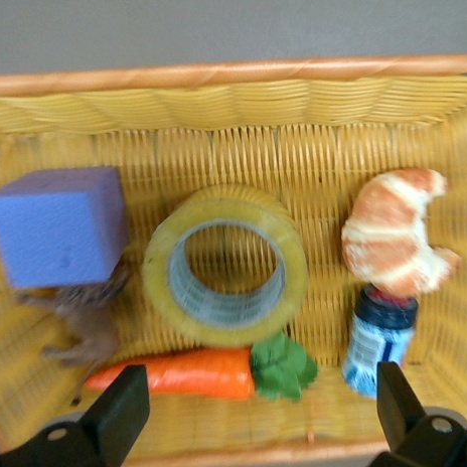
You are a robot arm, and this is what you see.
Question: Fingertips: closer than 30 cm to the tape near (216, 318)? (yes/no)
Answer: Yes

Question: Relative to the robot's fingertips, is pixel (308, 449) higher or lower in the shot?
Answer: Lower

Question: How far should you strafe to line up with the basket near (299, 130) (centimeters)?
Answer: Right 2.0 cm

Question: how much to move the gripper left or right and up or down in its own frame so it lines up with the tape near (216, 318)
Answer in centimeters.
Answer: Left 4.2 cm / down 2.2 cm

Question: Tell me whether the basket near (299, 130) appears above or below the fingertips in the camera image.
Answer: Above

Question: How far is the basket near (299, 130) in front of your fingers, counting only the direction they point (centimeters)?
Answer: Roughly 13.7 cm

